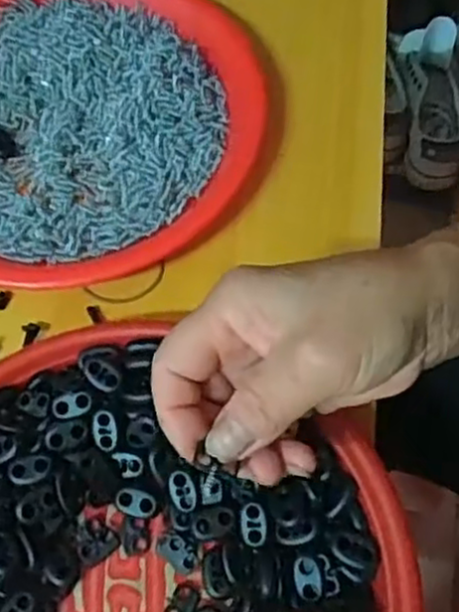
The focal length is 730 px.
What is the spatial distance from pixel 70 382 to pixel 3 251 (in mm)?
94

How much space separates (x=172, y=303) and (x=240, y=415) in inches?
5.33

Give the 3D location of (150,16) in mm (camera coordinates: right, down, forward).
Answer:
(-50, -184, 457)

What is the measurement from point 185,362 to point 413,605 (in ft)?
0.450

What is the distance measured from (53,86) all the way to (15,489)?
240 mm

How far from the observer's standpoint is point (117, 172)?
410 mm

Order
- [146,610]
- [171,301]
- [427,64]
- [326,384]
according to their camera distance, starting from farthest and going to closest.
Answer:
1. [427,64]
2. [171,301]
3. [146,610]
4. [326,384]

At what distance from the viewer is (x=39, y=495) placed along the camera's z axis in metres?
0.325

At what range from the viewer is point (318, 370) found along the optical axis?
9.77 inches

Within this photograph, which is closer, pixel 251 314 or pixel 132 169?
pixel 251 314

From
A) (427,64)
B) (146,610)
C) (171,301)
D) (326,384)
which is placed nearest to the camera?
(326,384)

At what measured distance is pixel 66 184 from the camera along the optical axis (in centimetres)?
41.2

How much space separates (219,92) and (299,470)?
24.7 cm

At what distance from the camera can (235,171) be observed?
423 mm

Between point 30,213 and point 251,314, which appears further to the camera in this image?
point 30,213

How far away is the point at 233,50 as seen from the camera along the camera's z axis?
44.9 centimetres

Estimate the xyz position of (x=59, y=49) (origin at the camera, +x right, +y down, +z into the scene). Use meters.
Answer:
(-0.103, -0.155, 0.435)

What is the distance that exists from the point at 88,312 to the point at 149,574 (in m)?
0.137

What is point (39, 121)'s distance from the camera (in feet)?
1.411

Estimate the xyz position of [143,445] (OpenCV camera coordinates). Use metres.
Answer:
(-0.040, 0.064, 0.334)

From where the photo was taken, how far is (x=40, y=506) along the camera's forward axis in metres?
0.325

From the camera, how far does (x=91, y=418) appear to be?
1.101 ft

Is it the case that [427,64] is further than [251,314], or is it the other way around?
[427,64]
